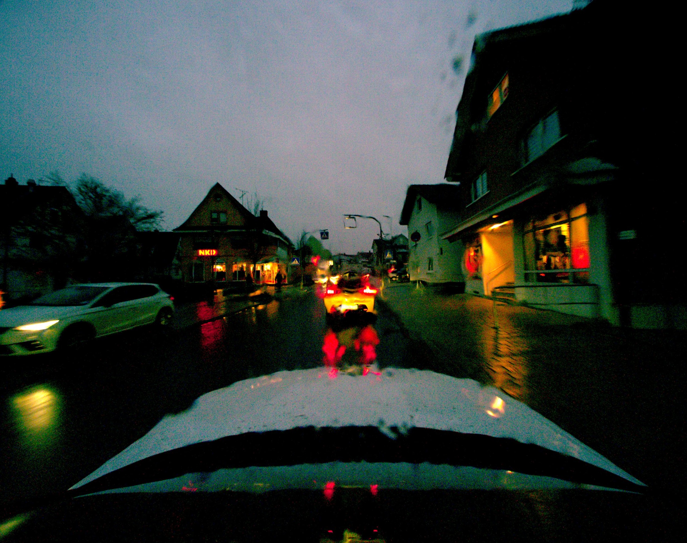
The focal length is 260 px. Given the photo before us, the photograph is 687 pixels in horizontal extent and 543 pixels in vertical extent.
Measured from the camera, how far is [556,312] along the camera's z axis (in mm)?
7284

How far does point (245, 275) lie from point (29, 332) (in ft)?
92.4

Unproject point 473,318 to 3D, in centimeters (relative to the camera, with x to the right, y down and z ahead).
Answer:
(363, 137, 744)

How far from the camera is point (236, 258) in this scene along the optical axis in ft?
106

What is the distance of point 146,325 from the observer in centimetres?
733

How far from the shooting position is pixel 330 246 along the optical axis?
50549 millimetres

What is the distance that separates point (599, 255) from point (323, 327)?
289 inches

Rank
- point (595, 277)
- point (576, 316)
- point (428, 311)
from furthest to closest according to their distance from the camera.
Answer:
point (428, 311)
point (576, 316)
point (595, 277)

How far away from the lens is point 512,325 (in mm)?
6155

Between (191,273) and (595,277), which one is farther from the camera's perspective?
(191,273)

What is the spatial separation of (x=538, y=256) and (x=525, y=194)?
116 inches

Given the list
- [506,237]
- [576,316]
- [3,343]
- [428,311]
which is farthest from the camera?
[506,237]

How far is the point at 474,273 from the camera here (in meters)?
13.2

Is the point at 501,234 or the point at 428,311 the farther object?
the point at 501,234

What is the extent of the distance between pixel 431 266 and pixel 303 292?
13.0 metres

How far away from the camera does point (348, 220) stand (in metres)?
20.1

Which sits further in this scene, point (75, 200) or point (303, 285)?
point (303, 285)

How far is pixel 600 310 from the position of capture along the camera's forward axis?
609cm

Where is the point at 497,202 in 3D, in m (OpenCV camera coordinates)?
(4.84, -2.15, 8.31)

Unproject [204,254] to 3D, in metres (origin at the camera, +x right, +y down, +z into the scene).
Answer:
(-17.69, -1.87, 31.65)

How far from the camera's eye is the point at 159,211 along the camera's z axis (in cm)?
1323

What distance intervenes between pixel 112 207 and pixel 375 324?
1515 cm

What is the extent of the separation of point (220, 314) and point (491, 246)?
11884 millimetres
